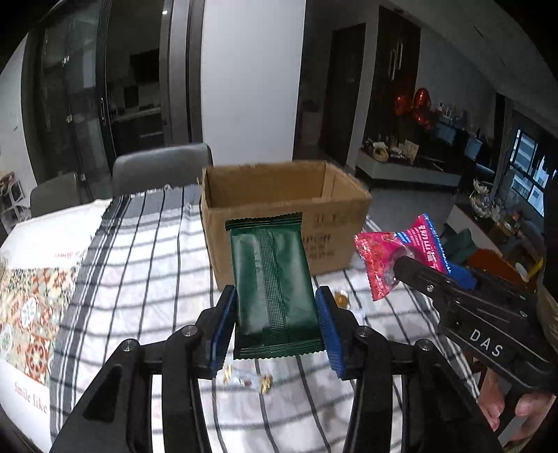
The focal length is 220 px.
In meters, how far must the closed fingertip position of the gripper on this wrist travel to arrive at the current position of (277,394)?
0.18

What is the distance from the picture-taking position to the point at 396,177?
2.18 meters

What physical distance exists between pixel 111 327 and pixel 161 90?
155.2cm

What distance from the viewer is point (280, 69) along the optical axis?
1.00 m

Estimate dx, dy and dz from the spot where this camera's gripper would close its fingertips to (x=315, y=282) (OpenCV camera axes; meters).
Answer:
(0.067, 0.044, 0.231)

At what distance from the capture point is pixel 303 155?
298.6 centimetres

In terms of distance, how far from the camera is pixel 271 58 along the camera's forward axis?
0.94 m

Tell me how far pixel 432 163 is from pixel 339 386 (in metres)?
3.28

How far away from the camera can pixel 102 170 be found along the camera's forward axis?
3.882ft

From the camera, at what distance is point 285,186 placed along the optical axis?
1.319 ft

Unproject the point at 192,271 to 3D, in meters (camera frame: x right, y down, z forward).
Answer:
(-0.152, 0.061, 0.363)

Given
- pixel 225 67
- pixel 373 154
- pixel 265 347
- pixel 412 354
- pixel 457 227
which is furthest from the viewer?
pixel 373 154

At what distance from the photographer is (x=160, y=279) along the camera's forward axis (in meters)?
0.34

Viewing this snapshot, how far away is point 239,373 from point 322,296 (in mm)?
201

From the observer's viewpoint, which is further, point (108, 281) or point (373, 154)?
point (373, 154)

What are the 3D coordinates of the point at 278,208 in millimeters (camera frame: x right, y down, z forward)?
(2, -34, 253)

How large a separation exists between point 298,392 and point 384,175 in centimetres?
241.8

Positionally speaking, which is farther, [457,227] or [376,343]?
[457,227]

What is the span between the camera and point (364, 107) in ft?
6.68

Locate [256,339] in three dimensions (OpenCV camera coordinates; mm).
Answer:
(-11, 54, 103)

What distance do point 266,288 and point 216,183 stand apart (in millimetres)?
291

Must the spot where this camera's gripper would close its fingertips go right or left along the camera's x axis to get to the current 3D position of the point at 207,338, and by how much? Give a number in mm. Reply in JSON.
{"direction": "left", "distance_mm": 27}

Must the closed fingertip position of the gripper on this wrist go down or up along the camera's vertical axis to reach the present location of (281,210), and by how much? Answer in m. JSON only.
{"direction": "up", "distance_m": 0.067}

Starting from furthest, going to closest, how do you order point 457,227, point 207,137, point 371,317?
point 457,227 → point 207,137 → point 371,317

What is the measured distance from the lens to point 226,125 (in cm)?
118.2

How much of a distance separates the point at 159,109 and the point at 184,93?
1.96 meters

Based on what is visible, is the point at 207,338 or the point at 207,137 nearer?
the point at 207,338
